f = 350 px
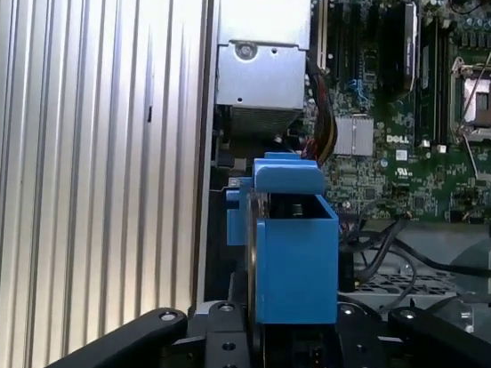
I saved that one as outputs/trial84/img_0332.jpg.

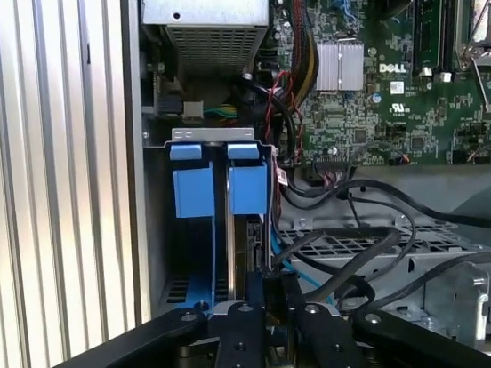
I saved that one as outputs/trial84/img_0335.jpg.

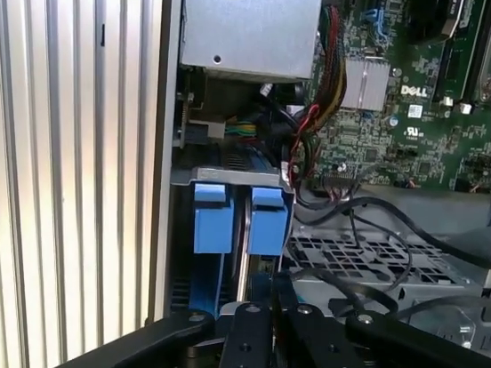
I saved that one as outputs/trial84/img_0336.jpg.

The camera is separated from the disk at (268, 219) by 195 mm.
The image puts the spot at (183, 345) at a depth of 97 mm.
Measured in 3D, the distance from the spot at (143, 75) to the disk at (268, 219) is 206 mm.
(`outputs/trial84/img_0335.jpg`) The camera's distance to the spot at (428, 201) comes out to 361 mm.
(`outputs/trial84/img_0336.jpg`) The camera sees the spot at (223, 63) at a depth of 164 mm.
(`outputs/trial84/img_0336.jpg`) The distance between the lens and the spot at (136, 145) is 337 mm.
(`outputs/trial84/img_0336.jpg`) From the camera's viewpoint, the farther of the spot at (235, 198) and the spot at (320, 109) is the spot at (320, 109).
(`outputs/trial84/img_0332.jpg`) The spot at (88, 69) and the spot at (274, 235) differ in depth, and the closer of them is the spot at (274, 235).
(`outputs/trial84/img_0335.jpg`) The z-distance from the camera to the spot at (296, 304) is 113 mm.
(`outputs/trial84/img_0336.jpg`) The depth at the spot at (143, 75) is 323 mm.
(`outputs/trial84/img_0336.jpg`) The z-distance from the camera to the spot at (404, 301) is 285 mm.
